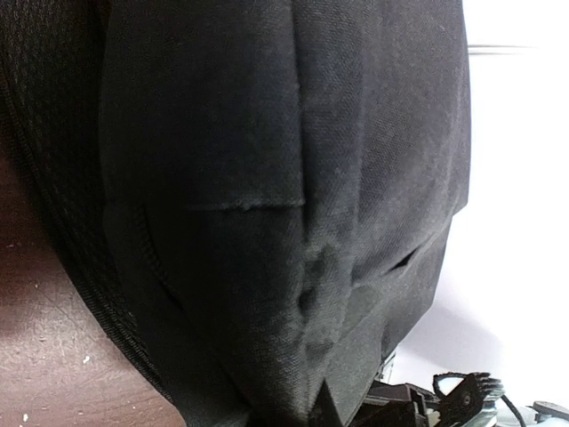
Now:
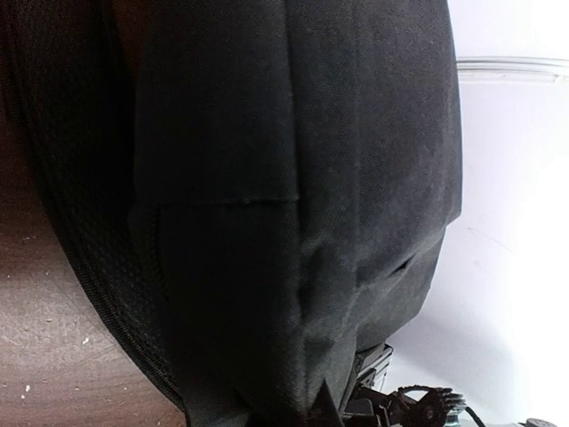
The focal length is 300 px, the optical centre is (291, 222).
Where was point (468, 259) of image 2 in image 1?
[471, 245]
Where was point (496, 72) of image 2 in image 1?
[490, 57]
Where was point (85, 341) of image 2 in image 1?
[86, 359]
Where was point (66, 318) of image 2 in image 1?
[62, 335]
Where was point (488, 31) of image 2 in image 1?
[482, 16]
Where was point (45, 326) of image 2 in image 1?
[39, 347]
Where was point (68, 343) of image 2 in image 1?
[66, 364]
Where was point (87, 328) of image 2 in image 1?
[87, 345]
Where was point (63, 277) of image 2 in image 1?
[55, 288]
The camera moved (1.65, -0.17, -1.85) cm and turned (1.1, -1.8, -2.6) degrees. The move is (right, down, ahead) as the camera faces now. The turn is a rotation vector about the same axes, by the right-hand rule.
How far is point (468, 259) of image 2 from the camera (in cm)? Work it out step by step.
In image 1: (471, 245)
Lens distortion: too large to triangulate
Estimated depth ≈ 56.6 cm
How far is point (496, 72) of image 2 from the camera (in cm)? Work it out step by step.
In image 1: (490, 57)
Lens distortion: too large to triangulate
Estimated depth ≈ 56.2 cm
